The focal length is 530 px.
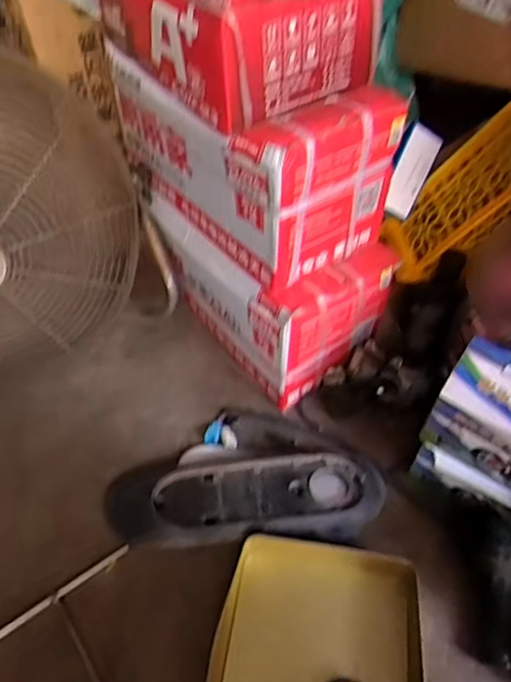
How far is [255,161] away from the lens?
0.582 metres

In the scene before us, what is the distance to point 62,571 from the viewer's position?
665mm

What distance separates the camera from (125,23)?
2.177 feet

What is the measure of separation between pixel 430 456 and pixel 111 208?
1.739ft

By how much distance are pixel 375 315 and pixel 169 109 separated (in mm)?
415

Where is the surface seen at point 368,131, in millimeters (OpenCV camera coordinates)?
(131, -242, 614)

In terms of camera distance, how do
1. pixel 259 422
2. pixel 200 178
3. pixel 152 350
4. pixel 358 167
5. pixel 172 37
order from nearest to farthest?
pixel 172 37
pixel 358 167
pixel 200 178
pixel 259 422
pixel 152 350

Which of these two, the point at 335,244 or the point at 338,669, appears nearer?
the point at 338,669

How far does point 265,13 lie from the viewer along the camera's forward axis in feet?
1.661

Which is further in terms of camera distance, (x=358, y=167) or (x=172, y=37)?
(x=358, y=167)

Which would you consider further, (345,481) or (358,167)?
(345,481)

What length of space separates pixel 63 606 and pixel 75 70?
2.424ft

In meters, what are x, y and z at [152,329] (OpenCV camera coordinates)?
(-0.176, -0.020, 0.908)

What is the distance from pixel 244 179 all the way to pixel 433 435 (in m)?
0.385

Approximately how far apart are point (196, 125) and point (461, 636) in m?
0.675

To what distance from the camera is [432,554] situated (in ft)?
2.174

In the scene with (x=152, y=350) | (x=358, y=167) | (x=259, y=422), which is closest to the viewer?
(x=358, y=167)

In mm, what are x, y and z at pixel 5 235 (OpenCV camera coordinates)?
(-299, -127, 633)

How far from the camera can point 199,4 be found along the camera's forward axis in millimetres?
507

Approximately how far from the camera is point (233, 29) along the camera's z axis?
1.639 feet

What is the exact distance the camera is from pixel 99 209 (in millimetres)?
693

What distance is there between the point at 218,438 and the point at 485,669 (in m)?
0.428

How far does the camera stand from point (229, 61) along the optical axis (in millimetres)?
517
